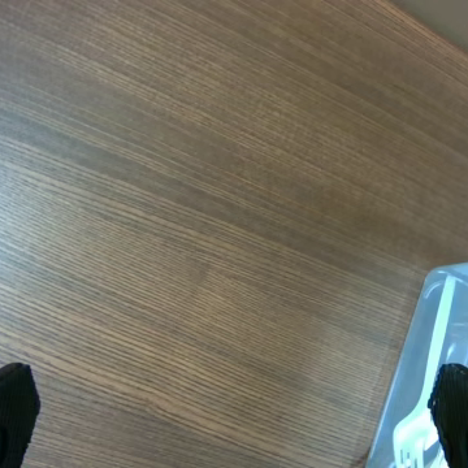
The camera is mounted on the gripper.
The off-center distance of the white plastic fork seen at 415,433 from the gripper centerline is 5.2 inches right.
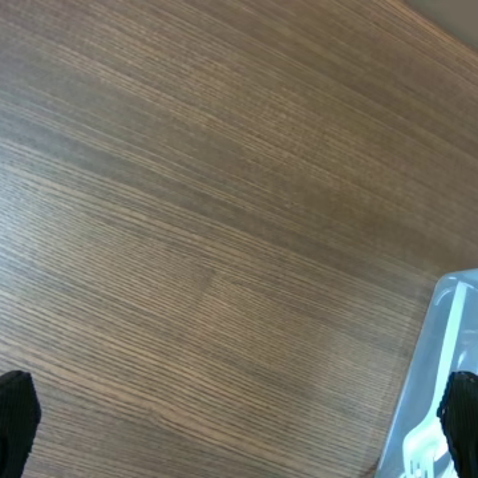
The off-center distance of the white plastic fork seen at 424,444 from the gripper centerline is 5.2 inches right.
